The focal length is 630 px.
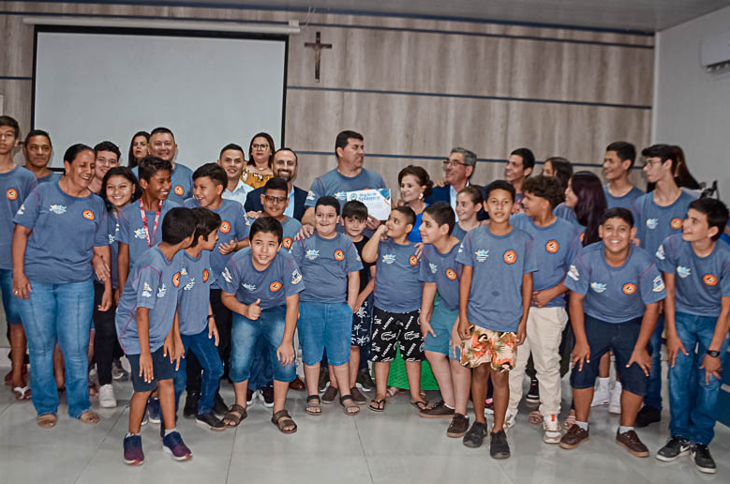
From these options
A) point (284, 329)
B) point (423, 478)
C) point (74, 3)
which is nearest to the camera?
point (423, 478)

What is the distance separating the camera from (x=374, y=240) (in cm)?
367

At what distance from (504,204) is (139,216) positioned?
6.28 ft

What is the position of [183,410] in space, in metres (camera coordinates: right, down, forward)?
(-1.04, 0.96, 3.59)

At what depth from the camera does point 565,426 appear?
357cm

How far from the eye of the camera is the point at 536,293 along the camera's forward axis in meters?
3.40

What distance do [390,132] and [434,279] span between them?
4127 millimetres

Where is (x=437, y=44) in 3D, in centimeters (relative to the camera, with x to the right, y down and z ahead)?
(84, -230, 732)

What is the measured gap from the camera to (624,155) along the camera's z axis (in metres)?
3.86

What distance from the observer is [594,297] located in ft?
10.8

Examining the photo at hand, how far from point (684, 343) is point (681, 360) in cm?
9

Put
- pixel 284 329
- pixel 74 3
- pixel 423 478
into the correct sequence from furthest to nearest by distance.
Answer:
pixel 74 3 > pixel 284 329 > pixel 423 478

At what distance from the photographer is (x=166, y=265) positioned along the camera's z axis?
2.82m

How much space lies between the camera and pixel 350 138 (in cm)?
399

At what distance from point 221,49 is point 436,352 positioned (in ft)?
16.3

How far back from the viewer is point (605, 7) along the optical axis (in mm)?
6768

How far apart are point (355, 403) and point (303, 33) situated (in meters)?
4.85

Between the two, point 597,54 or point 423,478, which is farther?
point 597,54

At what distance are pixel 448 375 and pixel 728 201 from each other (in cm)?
460

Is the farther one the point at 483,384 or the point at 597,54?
the point at 597,54

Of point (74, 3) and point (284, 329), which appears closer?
point (284, 329)

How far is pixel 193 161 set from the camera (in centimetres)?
728

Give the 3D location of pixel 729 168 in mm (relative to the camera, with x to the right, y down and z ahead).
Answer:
(3747, -760, 6612)
